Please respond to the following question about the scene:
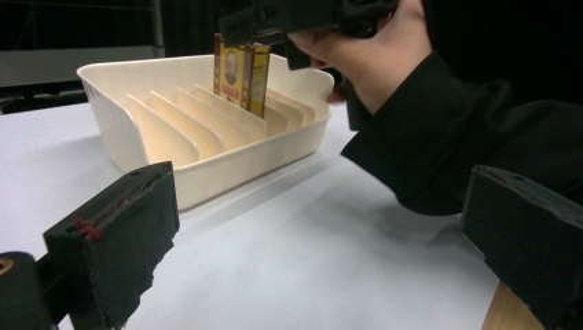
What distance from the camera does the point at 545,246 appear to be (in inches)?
2.53

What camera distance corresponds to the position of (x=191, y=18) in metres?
2.244

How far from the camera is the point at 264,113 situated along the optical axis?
1.043 ft

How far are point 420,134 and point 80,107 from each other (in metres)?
0.422

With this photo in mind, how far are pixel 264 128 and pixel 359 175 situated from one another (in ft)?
0.433

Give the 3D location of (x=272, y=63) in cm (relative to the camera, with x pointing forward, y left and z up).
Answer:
(40.4, 2.5, 13.7)

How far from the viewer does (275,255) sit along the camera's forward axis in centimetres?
23.4

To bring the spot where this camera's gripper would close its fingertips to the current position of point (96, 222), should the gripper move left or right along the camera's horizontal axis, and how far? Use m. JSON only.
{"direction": "left", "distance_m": 0.047}

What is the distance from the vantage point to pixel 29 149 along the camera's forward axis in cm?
30.4

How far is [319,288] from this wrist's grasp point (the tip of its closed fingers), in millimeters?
129

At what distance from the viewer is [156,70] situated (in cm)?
31.3

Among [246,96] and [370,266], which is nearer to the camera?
[370,266]

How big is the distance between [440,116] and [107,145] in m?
0.288

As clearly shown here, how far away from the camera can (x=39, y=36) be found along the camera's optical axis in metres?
1.455

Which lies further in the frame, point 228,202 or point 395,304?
point 228,202

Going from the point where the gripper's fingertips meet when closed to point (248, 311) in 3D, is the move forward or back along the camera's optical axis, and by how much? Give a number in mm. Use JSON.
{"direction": "forward", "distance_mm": 78}

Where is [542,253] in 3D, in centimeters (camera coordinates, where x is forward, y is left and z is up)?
(6.5, -5.5, -1.9)

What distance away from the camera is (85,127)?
0.356 m

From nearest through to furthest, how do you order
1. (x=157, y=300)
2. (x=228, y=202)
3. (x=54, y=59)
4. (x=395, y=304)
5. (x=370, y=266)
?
(x=157, y=300) < (x=395, y=304) < (x=370, y=266) < (x=228, y=202) < (x=54, y=59)

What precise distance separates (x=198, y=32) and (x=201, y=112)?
7.679 ft

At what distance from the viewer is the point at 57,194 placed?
0.836ft

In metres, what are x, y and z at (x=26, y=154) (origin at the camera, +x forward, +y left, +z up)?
(0.297, 0.265, 0.011)

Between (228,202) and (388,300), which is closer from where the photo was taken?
(388,300)

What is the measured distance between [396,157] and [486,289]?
129mm

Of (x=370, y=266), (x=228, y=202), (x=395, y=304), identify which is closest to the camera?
(x=395, y=304)

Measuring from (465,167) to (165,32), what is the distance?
95.46 inches

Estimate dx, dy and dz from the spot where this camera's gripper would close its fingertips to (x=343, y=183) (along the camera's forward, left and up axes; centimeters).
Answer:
(21.7, -4.7, -1.3)
